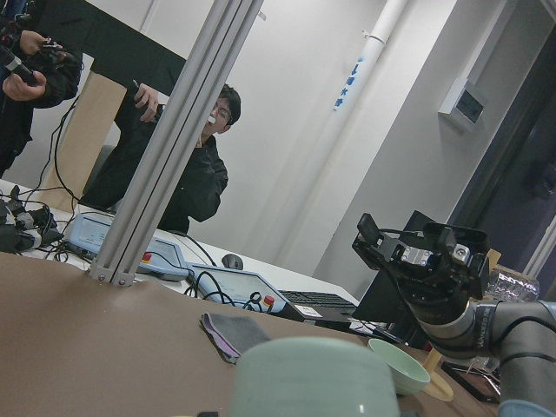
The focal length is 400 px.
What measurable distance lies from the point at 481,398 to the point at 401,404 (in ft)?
1.190

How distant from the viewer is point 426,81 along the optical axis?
8.312 feet

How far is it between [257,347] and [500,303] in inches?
21.88

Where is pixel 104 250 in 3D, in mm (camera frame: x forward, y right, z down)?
(634, -272, 62)

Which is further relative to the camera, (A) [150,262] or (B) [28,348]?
(A) [150,262]

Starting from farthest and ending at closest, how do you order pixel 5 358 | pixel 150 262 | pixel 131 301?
pixel 150 262 → pixel 131 301 → pixel 5 358

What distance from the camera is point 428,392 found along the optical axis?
34.07 inches

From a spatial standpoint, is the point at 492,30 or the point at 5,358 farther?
the point at 492,30

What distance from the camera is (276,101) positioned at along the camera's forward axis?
9.148 feet

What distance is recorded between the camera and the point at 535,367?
18.97 inches

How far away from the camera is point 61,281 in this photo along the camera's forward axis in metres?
0.586

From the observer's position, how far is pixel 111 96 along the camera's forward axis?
3.669 feet

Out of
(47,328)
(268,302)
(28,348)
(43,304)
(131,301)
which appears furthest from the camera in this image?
(268,302)

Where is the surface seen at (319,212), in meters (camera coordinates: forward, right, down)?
(2.727, 0.275, 0.010)

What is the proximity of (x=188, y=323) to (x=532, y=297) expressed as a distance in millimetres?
747

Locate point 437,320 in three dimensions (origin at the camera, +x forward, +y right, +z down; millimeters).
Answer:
(570, 224, 154)

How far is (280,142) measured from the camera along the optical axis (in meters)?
2.892

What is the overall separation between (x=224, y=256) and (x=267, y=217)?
5.287ft

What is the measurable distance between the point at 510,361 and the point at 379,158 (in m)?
2.131

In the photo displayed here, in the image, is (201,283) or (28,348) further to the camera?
(201,283)

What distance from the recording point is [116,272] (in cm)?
64.9

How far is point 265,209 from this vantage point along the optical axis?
3017mm

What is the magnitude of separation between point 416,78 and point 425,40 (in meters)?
0.261
